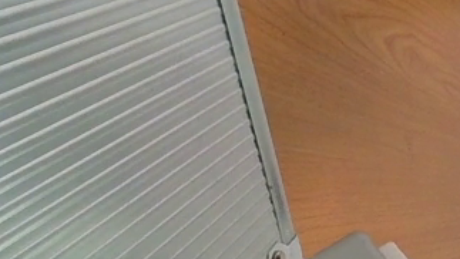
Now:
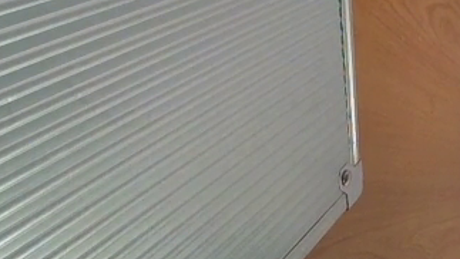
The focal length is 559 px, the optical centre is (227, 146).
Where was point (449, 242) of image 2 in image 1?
out of view
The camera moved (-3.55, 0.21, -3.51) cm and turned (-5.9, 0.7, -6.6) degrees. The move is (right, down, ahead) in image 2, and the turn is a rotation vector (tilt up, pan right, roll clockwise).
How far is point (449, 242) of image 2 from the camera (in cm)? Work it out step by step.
Match in image 1: out of view, so can't triangulate
Depth by eye ≈ 58.6 cm
